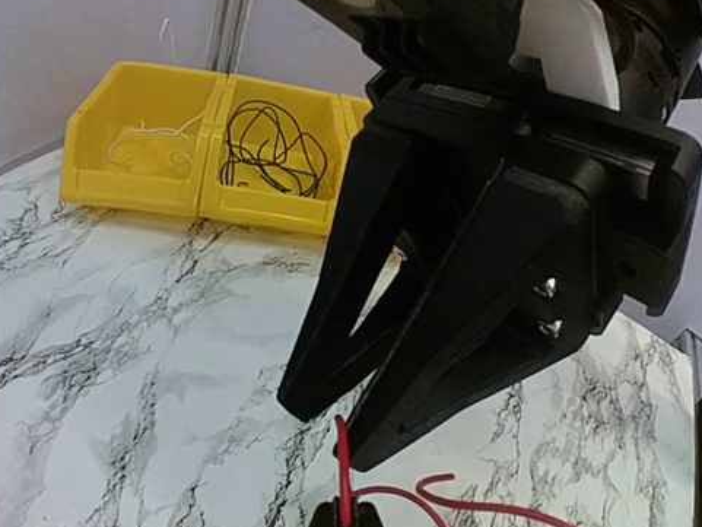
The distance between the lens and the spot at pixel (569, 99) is 10 cm.
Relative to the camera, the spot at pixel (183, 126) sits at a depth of 50 cm.
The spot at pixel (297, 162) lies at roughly 52 cm from the camera.
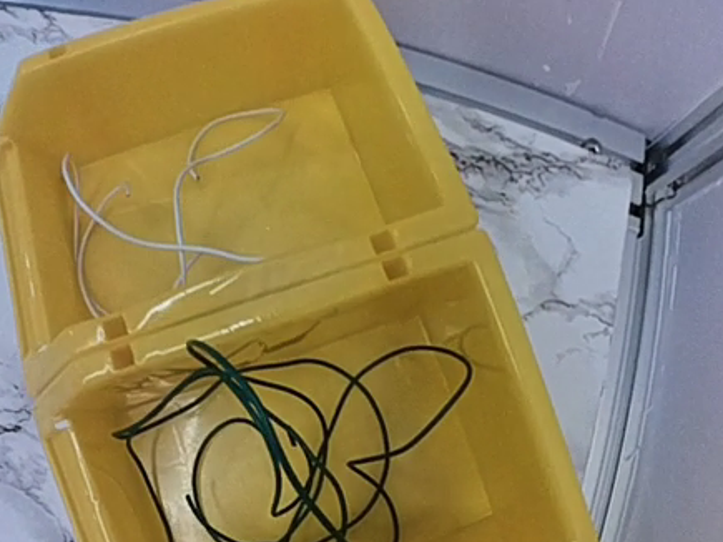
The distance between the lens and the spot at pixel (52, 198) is 23 cm.
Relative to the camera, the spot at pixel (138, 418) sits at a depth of 22 cm.
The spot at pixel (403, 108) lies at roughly 20 cm from the camera.
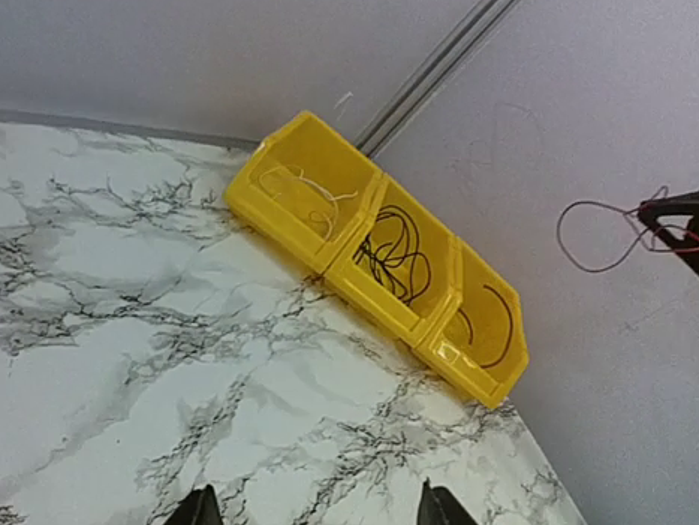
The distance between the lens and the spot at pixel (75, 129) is 41 cm.
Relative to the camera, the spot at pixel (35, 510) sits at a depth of 21 cm.
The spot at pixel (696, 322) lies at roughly 52 cm from the camera.
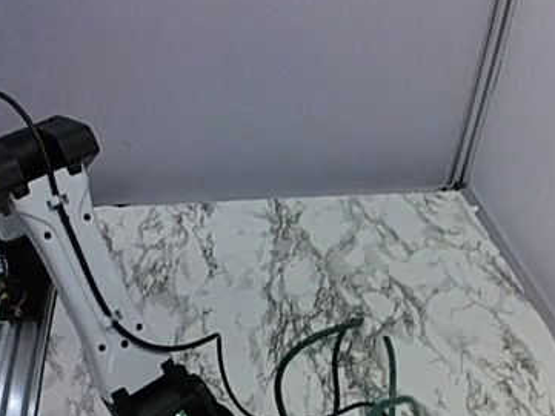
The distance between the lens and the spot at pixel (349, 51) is 86 cm.
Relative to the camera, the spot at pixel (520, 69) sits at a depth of 80 cm.
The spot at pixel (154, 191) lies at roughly 96 cm from the camera.
